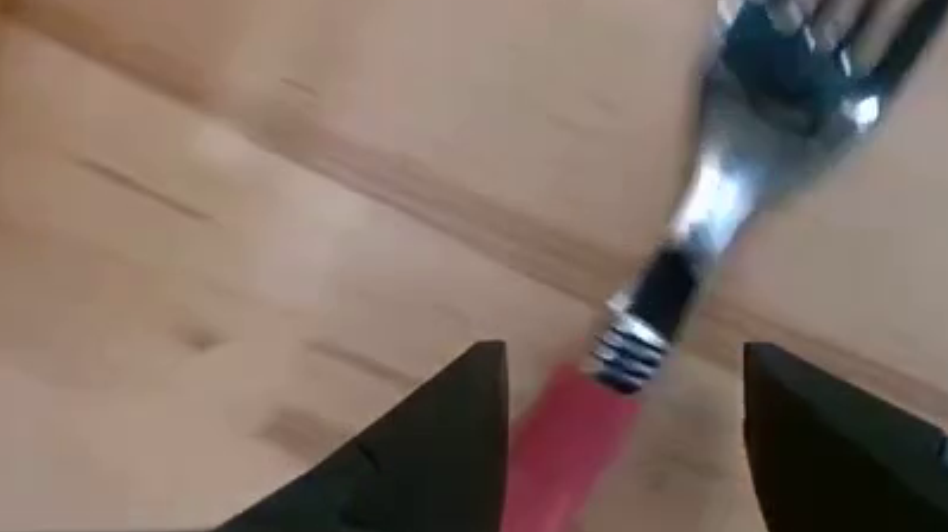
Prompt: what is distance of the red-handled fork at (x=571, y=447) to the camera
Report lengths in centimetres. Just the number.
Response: 11.7

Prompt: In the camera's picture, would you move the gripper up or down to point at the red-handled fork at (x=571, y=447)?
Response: down

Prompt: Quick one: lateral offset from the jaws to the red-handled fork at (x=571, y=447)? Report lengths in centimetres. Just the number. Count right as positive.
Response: -0.9

